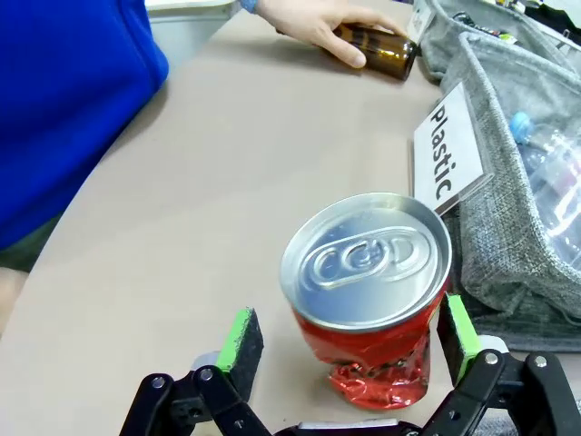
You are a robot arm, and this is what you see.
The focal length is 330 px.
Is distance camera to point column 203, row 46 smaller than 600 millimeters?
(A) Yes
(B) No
(A)

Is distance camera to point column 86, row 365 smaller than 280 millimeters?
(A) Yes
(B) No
(A)

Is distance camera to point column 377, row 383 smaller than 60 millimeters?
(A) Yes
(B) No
(B)

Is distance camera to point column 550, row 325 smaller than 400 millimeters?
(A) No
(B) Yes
(B)

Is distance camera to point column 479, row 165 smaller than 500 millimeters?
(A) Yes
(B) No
(A)

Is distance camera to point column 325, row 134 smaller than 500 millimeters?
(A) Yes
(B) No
(A)

